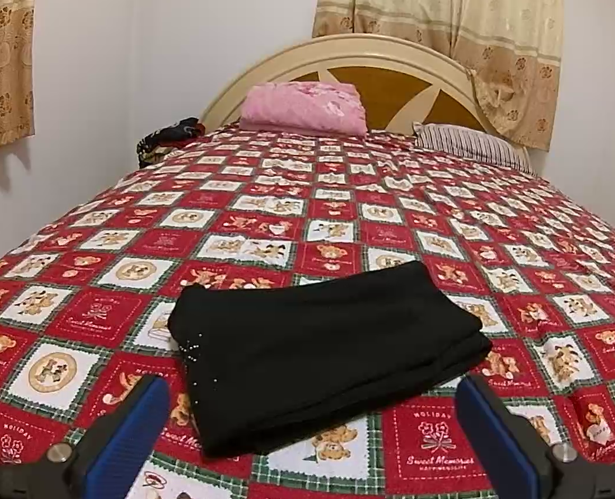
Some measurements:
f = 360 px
depth to the spot at pixel 443,352	31 centimeters
sensor-to-headboard at 379,58 distance	172 centimeters
3D dist the red teddy-bear quilt at 438,238 to the spot at pixel 47,134	162 centimeters
the spot at pixel 553,387 vs the spot at pixel 483,488 farther	The spot at pixel 553,387
the spot at pixel 607,268 ↔ the striped pillow at 473,143 distance	114 centimeters
pink folded blanket position in the image	303,108
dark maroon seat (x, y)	Not found
